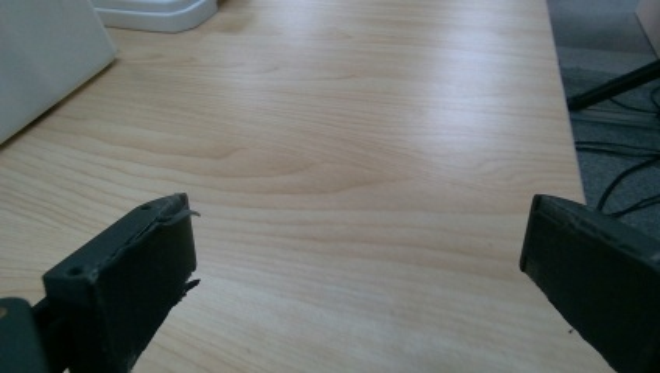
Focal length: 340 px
nearer the camera? the surface at (652,177) or the surface at (277,117) The surface at (277,117) is the nearer one.
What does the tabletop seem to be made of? It seems to be made of wood or a wood-effect laminate with a light grain.
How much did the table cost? I can't tell the table's price from a photo.
Where along the depth axis is the spot seen at (38,64), counting from the camera? A rough figure will do. It's about 244 millimeters away.
Depth reading at the surface at (45,201)? A rough figure will do. Roughly 202 millimeters.
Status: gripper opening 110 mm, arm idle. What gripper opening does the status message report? 110 mm
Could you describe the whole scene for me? The view looks over a mostly empty, pale wood-grain tabletop, with two dark, worn gripper fingers reaching in from the lower left and right. Some white or pale objects sit at the upper left. Beyond the table's right edge there is a greyish floor with dark cables on it.
The surface at (115,52) nearer to the lens than the surface at (27,230)? no
